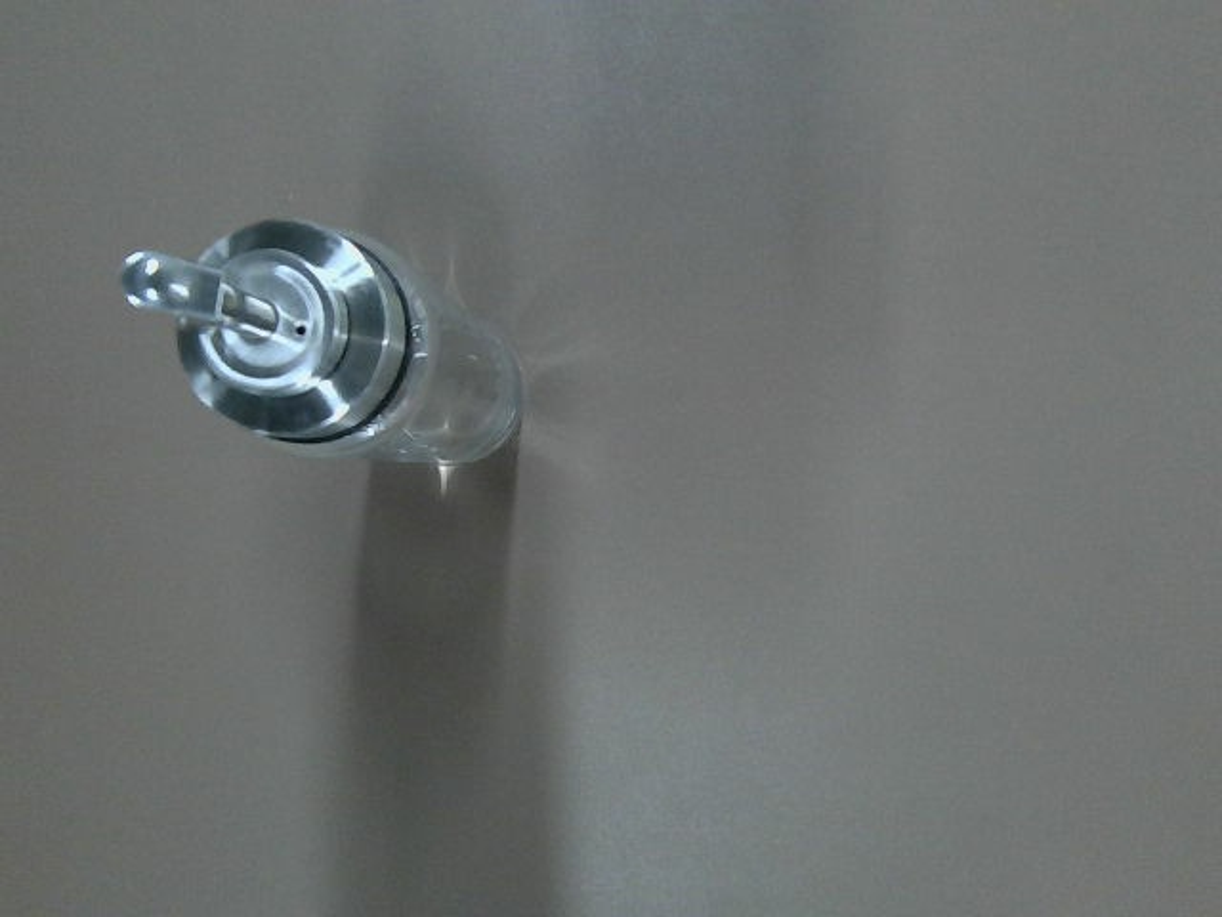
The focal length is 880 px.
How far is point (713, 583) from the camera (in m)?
0.36
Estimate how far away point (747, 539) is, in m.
0.36
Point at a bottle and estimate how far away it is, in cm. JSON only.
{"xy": [316, 339], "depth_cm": 20.0}
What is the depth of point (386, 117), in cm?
37.2
